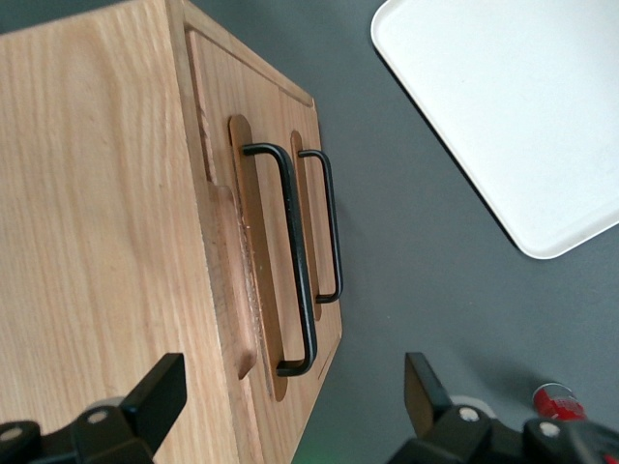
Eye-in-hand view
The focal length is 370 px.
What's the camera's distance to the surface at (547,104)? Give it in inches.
About 17.3in.
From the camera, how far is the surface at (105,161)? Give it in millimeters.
About 213mm.
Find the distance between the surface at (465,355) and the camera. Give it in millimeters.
About 518mm.
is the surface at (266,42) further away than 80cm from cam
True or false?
False.
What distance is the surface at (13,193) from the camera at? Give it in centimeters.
About 23.6cm.
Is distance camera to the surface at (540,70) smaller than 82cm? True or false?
True.
